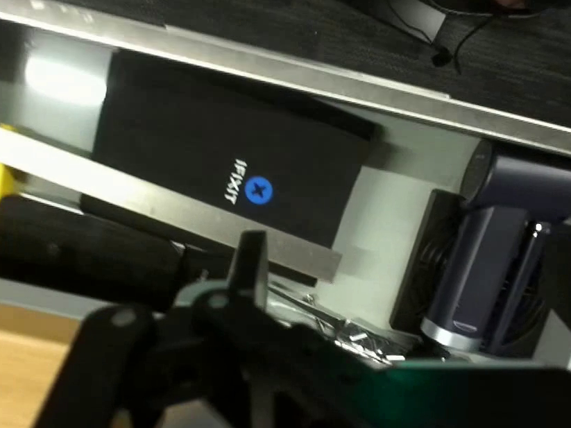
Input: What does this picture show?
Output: It looks down past a dark gripper into an open drawer holding a black iFixit case, a dark handheld tool and other items.
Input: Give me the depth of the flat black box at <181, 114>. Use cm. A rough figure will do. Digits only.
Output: 41
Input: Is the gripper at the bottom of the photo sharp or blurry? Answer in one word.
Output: Blurry
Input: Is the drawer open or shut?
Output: The drawer is open, with its contents in view.
